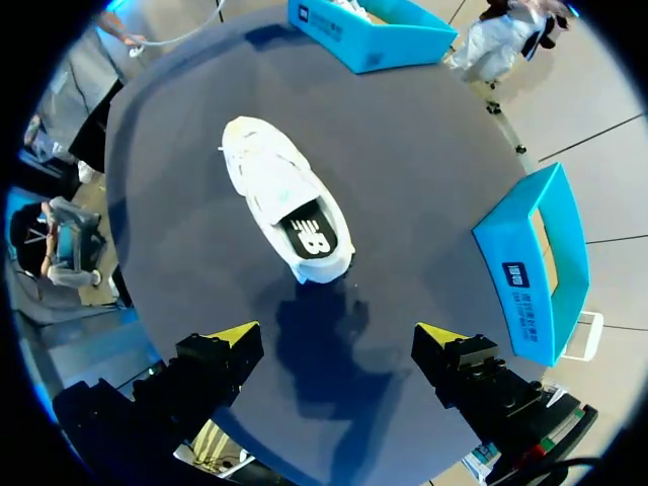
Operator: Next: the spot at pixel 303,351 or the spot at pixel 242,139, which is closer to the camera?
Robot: The spot at pixel 242,139.
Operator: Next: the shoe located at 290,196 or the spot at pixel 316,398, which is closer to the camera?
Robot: The shoe located at 290,196.
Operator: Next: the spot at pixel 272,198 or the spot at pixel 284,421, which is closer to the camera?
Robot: The spot at pixel 272,198.
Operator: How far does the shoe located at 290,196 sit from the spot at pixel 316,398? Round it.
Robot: 32 centimetres.
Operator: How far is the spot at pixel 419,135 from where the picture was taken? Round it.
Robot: 35 centimetres.
